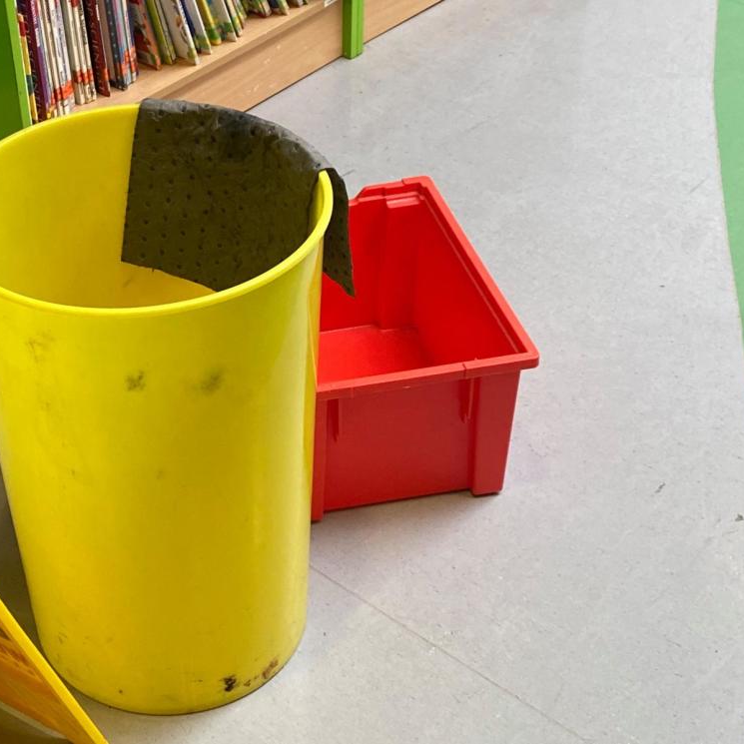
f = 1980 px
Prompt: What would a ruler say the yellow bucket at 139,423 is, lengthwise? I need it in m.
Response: 0.55 metres.

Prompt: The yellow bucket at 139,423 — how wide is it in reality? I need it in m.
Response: 0.29 metres.

